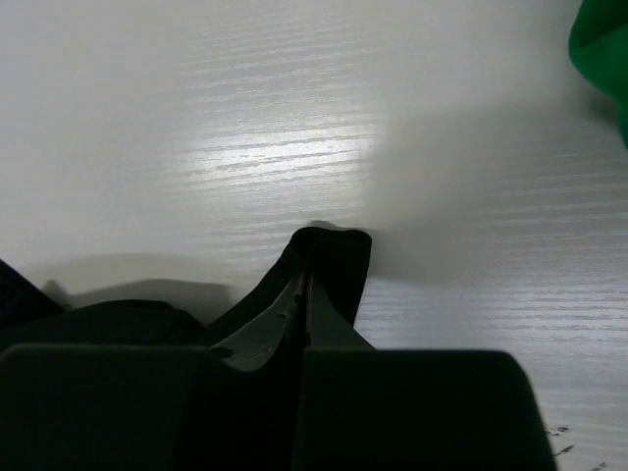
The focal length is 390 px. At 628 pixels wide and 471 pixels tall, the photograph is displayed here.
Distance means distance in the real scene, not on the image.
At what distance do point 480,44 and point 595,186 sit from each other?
5.8 cm

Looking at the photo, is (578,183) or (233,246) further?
(233,246)

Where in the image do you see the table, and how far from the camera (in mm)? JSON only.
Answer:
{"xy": [245, 147], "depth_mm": 150}

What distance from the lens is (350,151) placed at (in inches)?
5.51

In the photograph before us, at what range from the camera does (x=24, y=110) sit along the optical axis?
0.174 m

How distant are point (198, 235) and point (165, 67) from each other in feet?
0.228

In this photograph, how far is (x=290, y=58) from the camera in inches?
5.32

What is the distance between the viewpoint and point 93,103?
0.533 feet

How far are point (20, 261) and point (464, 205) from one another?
0.747 ft

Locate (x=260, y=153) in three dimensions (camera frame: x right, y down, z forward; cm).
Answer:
(-2.4, -3.1, 15.0)

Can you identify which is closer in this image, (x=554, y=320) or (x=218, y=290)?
(x=554, y=320)

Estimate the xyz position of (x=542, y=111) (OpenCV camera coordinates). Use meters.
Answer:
(0.069, -0.038, 0.119)

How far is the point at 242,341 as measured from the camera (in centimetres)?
8.3

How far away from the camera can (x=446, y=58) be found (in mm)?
122

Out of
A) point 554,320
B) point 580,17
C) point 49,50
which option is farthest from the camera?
point 49,50

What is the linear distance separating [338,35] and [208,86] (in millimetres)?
53

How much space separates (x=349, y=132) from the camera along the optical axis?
0.138 m

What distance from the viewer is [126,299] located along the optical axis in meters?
0.194
